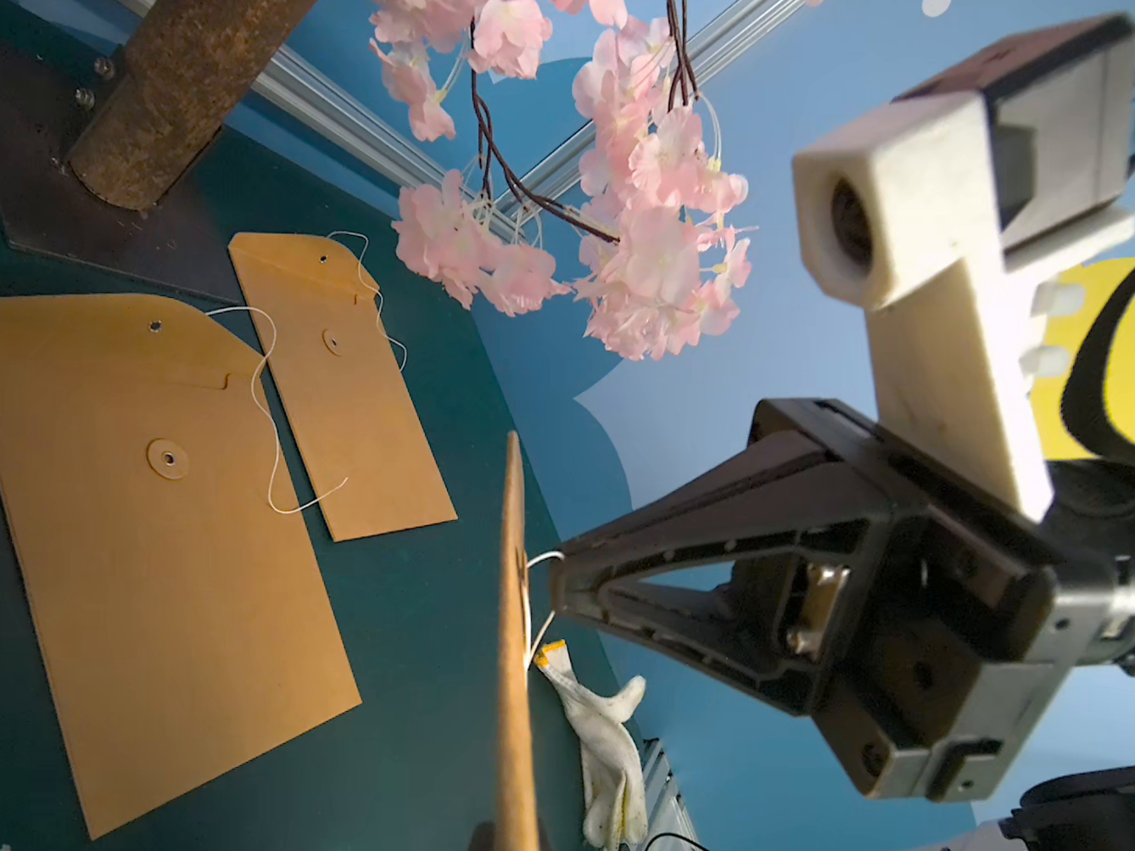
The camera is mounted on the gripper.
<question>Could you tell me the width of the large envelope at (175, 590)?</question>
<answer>That'd be about 0.133 m.</answer>
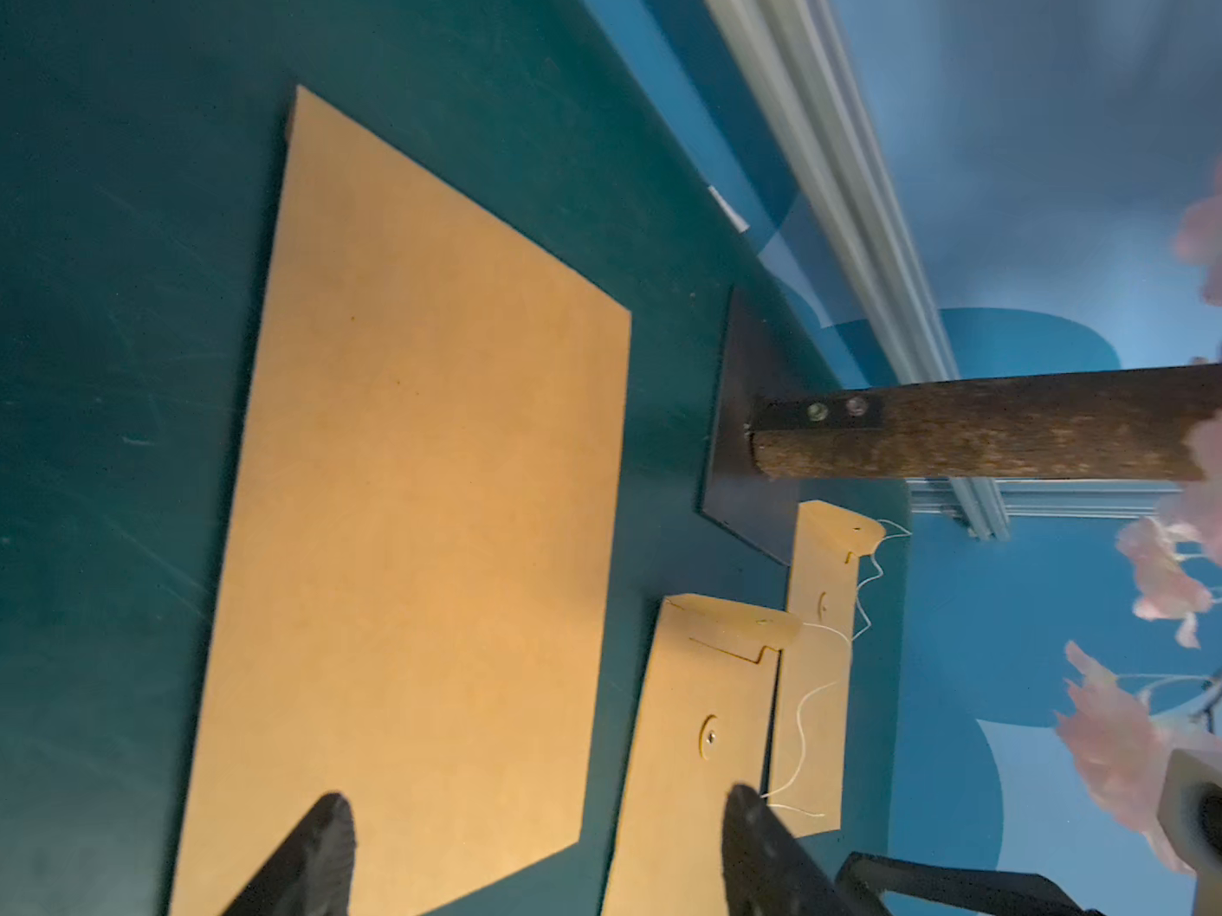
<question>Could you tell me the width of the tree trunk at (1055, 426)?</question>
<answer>That'd be about 0.047 m.</answer>
